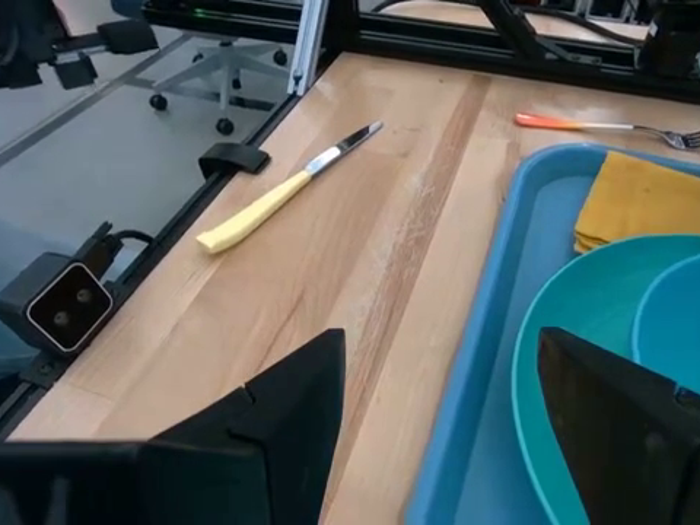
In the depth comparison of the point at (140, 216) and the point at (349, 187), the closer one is the point at (349, 187).
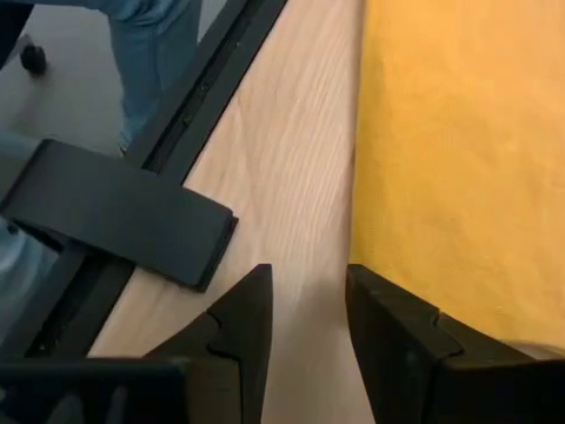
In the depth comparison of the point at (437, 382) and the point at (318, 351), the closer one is the point at (437, 382).
